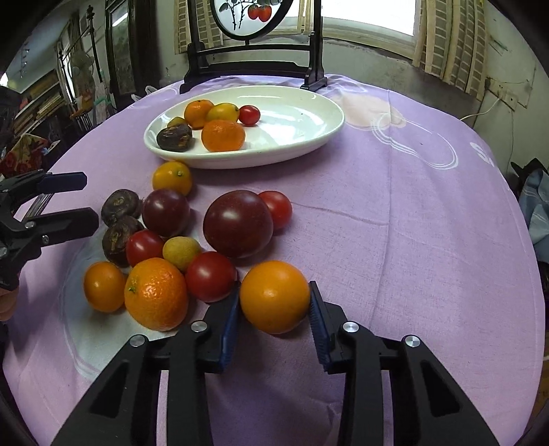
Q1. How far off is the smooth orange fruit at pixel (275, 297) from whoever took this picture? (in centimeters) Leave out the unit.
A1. 9.4

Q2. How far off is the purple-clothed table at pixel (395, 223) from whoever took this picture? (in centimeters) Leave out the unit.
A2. 15.9

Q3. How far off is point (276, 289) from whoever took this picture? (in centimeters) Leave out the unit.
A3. 9.6

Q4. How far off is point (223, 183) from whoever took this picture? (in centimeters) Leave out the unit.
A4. 19.1

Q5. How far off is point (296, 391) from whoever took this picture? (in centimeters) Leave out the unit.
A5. 9.1

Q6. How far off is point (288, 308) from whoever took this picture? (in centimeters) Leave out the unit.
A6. 9.4

